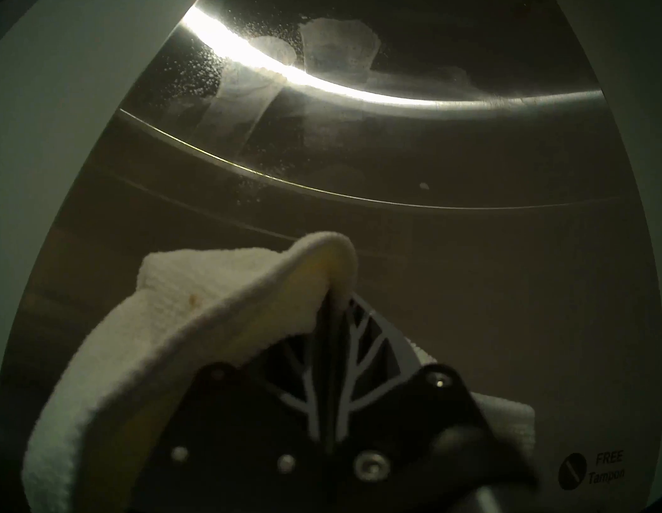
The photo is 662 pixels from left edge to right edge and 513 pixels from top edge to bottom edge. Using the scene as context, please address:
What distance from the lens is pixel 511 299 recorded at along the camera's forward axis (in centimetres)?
14.8

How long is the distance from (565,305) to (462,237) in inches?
2.59

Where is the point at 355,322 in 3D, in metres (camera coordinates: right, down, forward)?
(0.009, 0.023, 0.109)

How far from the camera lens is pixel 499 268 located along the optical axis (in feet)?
0.501

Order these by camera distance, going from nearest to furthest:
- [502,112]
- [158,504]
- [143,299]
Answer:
[158,504]
[143,299]
[502,112]

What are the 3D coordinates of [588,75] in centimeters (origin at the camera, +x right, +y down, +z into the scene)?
(23.2, -15.8, 22.1)

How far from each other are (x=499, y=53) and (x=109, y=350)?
301 millimetres

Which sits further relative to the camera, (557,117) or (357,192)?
(557,117)

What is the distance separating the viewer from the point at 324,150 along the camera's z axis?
169 mm

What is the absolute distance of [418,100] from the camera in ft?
0.613

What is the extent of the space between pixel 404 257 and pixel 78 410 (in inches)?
5.29

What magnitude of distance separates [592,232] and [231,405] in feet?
0.686

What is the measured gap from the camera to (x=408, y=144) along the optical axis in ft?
0.571

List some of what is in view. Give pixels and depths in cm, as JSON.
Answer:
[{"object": "soft cream-white terry cloth", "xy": [173, 327], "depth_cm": 7.4}]

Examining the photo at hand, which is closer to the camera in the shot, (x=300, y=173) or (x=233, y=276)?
(x=233, y=276)

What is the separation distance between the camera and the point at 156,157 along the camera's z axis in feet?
0.543

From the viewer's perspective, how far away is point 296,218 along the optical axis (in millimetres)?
154

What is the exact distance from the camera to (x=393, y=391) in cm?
7.4
